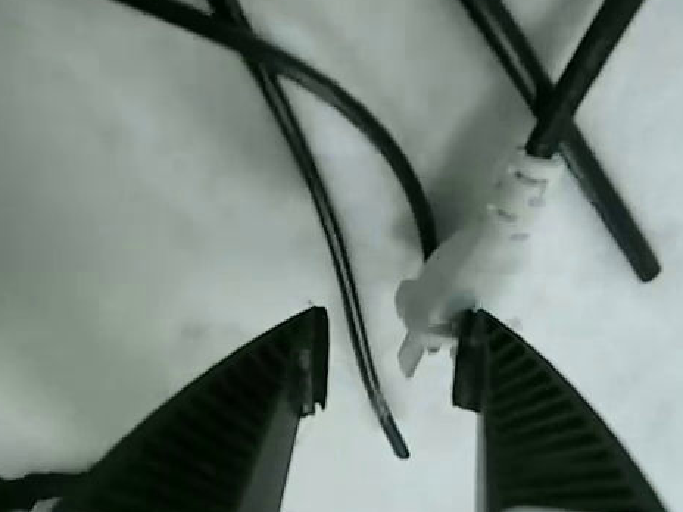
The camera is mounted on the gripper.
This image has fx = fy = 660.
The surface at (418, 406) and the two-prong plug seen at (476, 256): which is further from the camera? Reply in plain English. The farther one is the surface at (418, 406).
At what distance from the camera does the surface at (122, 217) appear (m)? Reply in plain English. 0.15m.
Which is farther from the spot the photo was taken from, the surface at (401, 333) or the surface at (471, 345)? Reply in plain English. The surface at (401, 333), it's more distant.
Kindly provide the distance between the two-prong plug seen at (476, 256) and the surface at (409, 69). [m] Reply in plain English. They're about 0.04m apart.
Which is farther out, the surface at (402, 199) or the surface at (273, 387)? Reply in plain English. Farther: the surface at (402, 199)
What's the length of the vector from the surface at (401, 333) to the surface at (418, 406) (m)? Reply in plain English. Approximately 0.03m.
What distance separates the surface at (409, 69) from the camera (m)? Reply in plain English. Close to 0.12m.
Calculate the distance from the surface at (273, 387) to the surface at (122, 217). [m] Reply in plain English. roughly 0.06m
